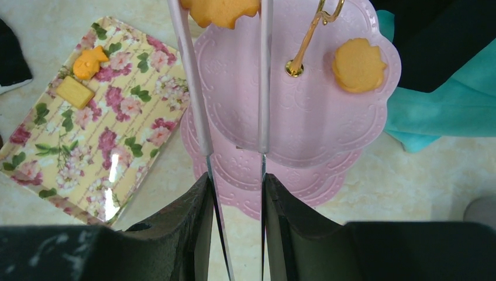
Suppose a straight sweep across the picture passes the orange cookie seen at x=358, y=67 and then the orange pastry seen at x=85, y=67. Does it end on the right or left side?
left

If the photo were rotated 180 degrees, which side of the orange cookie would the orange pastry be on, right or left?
right

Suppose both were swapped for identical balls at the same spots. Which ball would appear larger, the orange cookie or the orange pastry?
the orange cookie

